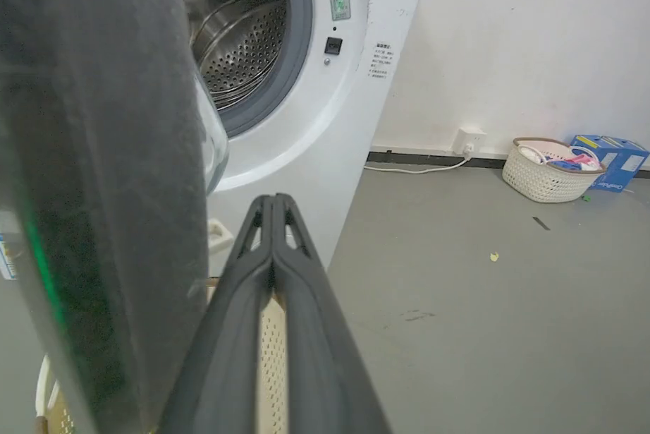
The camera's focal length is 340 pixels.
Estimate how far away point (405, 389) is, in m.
0.587
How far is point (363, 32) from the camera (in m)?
0.467
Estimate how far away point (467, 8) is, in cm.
100.6
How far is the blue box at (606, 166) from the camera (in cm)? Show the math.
Physical size ≈ 21.8 cm
Edges: (604, 190), (611, 136)
Size in pixels = √((611 - 604)² + (190 - 136)²) = 54 px
Distance from the camera = focal length · physical size / size in pixels = 340 · 21.8 / 54 = 137.3 cm
